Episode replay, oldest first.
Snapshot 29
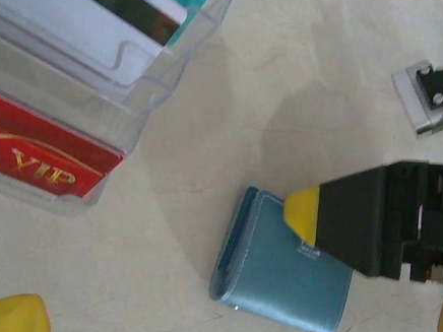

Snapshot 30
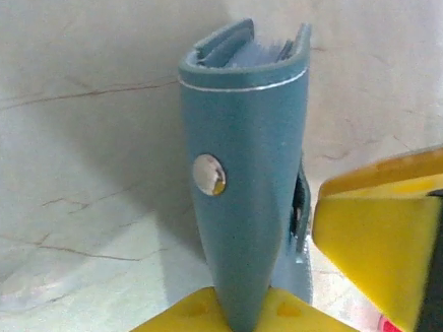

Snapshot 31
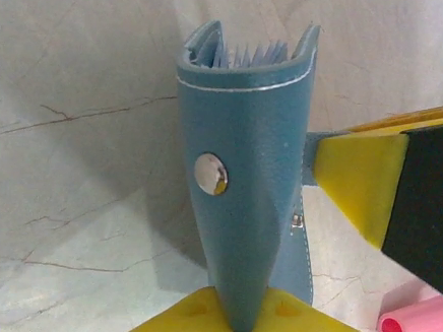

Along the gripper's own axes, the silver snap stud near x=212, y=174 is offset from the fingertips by 0.01 m left, 0.04 m up and 0.01 m back.
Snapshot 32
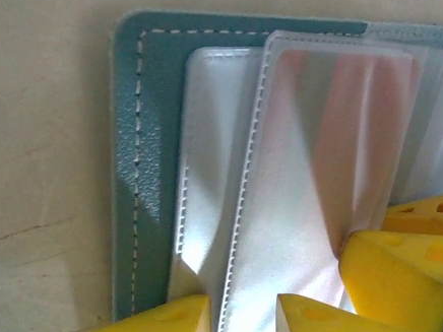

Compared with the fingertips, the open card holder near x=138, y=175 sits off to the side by 0.02 m left.
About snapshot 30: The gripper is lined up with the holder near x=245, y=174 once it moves 0.00 m right and 0.04 m up.
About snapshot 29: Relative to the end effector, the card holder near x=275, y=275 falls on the right.
